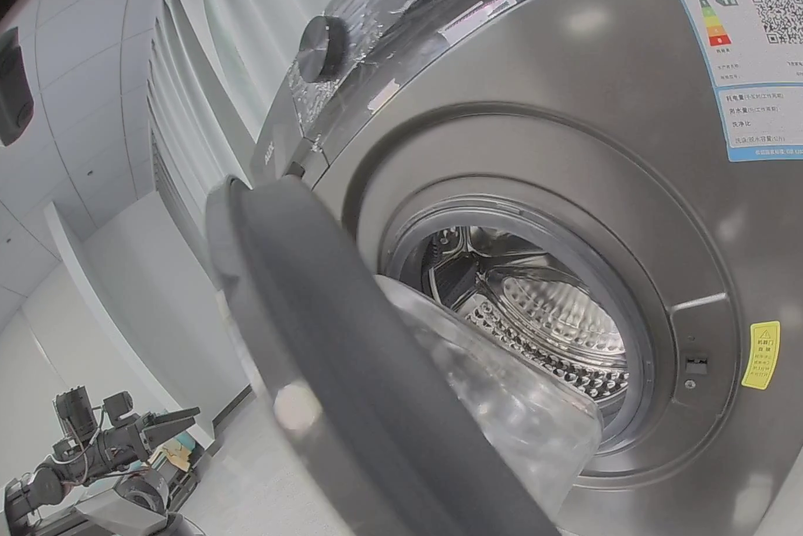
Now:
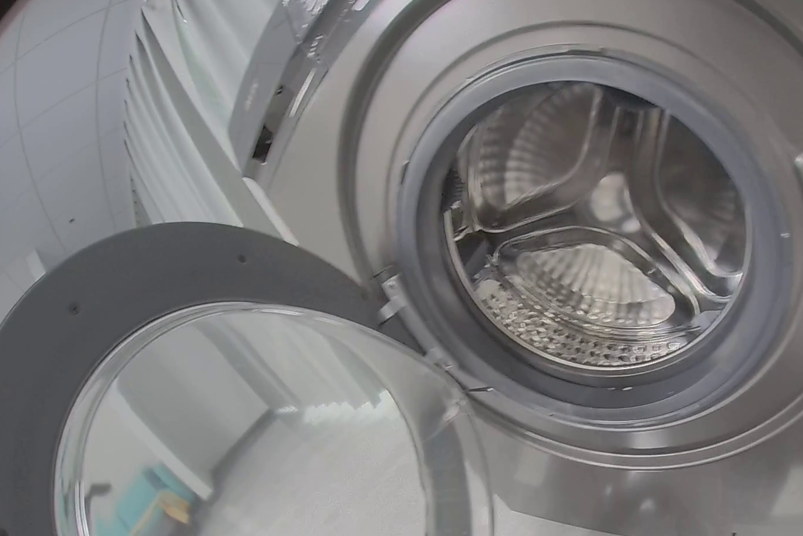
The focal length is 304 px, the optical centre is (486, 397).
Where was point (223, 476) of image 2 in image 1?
[223, 427]
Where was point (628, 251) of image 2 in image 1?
[590, 296]
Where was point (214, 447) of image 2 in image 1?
[216, 396]
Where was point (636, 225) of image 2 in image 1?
hidden
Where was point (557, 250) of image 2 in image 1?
[534, 281]
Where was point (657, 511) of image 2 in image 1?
[579, 513]
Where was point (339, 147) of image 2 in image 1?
[341, 222]
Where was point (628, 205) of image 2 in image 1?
hidden
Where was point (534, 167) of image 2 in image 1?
hidden
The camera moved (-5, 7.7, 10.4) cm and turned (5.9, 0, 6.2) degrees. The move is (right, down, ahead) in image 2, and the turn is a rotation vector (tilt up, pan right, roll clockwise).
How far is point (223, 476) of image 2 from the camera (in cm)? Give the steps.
In image 1: (223, 427)
Lens distortion: too large to triangulate
Depth by eye: about 220.5 cm
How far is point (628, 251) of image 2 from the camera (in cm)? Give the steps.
In image 1: (590, 296)
Lens distortion: too large to triangulate
Depth by eye: about 42.7 cm
